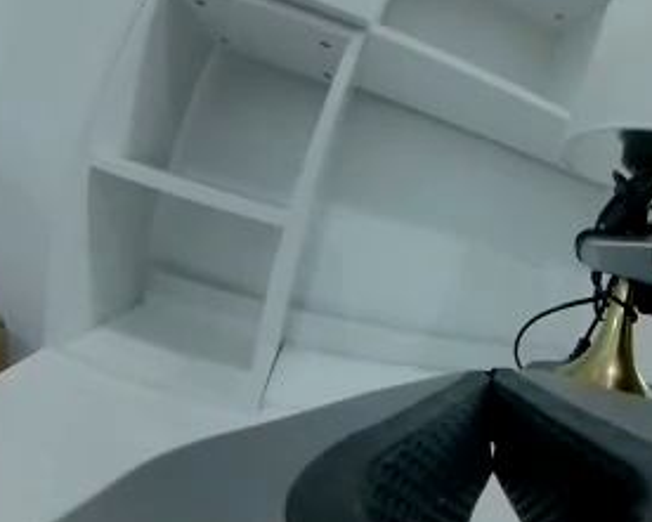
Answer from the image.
The surface at (386, 331) or the surface at (272, 12): which one is nearer the camera? Answer: The surface at (272, 12) is nearer the lens.
When you look at this picture and think about how far things are from the camera, which would you say is nearer, the surface at (636, 121) or the surface at (546, 20)? Answer: The surface at (636, 121) is closer to the camera.
Depth of the surface at (364, 46) from the viewer (m)? Answer: Looks like 0.444 meters.
How far is the surface at (315, 449) from where the picture was taken (m)? Answer: Looks like 0.080 meters.
